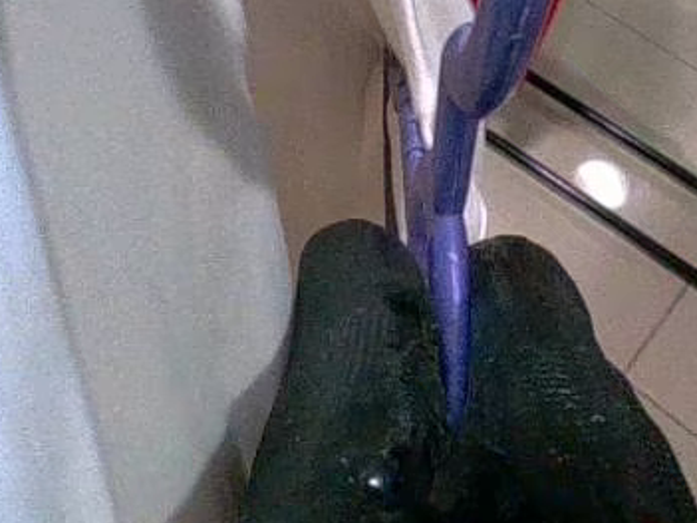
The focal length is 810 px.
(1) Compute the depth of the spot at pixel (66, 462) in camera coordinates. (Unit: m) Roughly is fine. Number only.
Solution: 0.06
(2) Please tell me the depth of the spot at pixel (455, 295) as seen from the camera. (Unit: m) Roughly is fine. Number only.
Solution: 0.08
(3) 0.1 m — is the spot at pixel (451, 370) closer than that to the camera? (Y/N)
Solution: Y
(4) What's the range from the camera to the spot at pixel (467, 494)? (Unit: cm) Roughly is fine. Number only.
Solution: 6
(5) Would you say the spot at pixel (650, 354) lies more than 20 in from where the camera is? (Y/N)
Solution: Y
